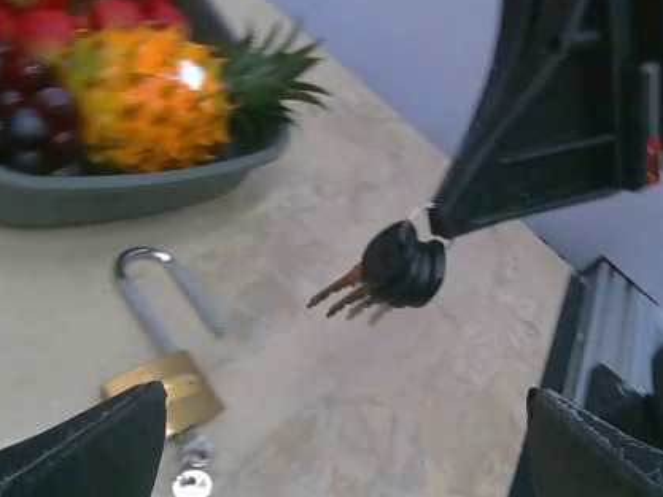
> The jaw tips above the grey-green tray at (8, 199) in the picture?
no
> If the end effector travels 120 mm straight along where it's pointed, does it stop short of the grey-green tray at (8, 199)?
yes
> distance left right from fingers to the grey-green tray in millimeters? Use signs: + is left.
194
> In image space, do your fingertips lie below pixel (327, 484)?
no
